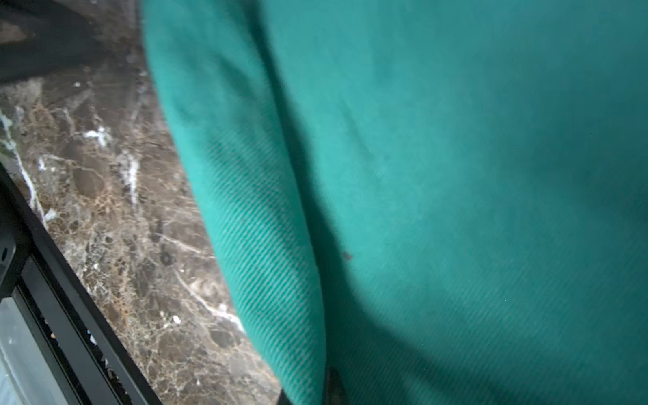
How far are point (421,28) and point (414,176) from each other?
1) 1.4 cm 2) 2.6 cm 3) 4.7 cm
=> 3)
Check whether the distance from the camera to point (433,72) exceeds 20 cm.
1) No 2) Yes
=> 1)
How far does point (118,340) lie from the point of view of this shot?
1) 16.0 cm 2) 32.2 cm
=> 1)
Depth reading at point (421,28)?
1) 18.0 cm 2) 9.9 cm
=> 2)
Would you say point (414,176) is behind point (64,250), depth-wise, from the camera's view?
1) Yes 2) No
=> 2)
Distance of point (472,264) from the lens?
1) 9.0 cm 2) 3.0 cm 3) 5.2 cm
=> 1)
depth of point (175,153)
1) 8.5 cm 2) 16.2 cm 3) 30.6 cm 4) 57.9 cm
=> 2)
